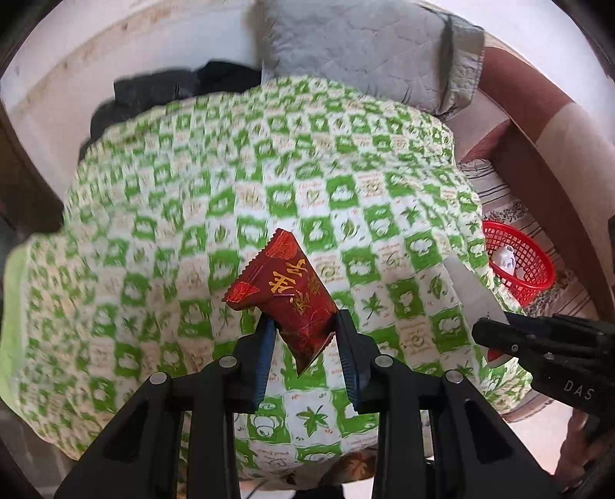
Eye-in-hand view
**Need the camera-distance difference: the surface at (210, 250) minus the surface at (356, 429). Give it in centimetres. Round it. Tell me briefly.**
Depth difference is 9 cm.

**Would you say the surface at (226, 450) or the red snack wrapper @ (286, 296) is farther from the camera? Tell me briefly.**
The red snack wrapper @ (286, 296) is deeper.

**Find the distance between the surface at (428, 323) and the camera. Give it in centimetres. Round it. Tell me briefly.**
About 22 cm from the camera.

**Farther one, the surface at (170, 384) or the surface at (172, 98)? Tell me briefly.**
Probably the surface at (172, 98).

